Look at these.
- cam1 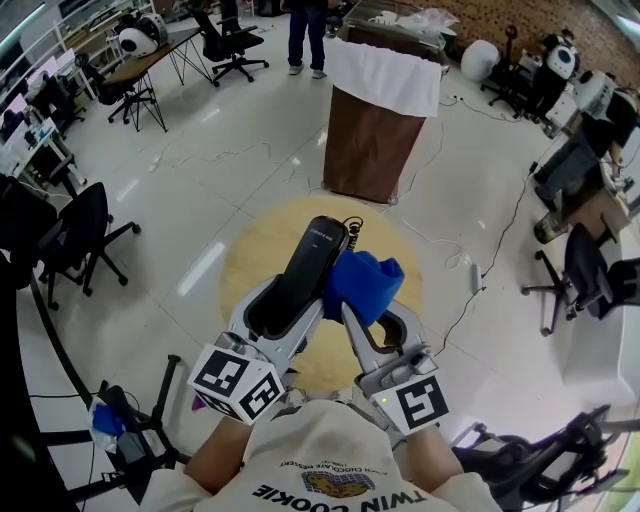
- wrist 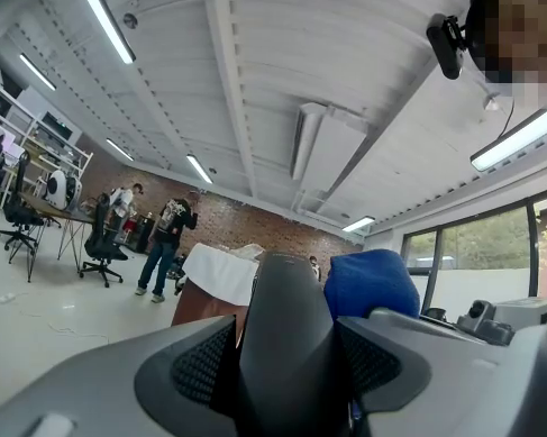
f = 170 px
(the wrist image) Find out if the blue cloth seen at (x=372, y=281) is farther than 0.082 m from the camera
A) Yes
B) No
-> A
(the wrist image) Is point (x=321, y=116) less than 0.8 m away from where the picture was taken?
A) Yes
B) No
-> B
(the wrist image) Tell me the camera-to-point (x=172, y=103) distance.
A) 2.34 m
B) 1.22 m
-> A
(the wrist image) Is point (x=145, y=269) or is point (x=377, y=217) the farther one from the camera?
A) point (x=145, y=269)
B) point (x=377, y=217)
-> B
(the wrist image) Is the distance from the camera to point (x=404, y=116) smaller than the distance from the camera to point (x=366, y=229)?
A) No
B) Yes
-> B
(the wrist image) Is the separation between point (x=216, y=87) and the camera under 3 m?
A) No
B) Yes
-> B
